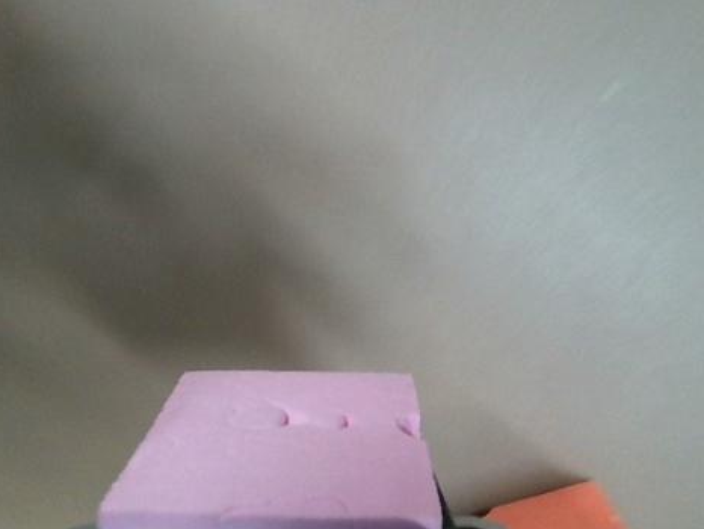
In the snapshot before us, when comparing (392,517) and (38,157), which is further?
(38,157)

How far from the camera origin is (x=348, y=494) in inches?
4.02

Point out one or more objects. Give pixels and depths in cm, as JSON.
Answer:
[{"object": "lilac block", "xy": [274, 487], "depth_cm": 10.4}]

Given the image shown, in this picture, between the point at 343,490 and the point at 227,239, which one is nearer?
the point at 343,490

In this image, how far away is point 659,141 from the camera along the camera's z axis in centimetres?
25.1

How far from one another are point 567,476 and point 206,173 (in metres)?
0.224

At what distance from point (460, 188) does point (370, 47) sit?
0.235 ft

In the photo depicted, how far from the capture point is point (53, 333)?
0.929ft

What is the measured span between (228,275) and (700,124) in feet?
0.707

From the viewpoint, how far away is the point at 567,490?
28.3 centimetres

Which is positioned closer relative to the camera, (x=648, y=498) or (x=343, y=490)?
(x=343, y=490)

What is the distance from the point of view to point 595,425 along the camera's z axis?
0.914 feet

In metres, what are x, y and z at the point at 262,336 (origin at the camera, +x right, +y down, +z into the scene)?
(-0.043, 0.034, 0.278)

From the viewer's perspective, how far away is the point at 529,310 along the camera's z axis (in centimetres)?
26.9

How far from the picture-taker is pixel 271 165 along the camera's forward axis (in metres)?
0.261

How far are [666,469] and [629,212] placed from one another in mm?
126

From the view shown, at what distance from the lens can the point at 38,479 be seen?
301 mm

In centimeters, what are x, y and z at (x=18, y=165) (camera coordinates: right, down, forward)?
(-15.6, -4.6, 26.7)
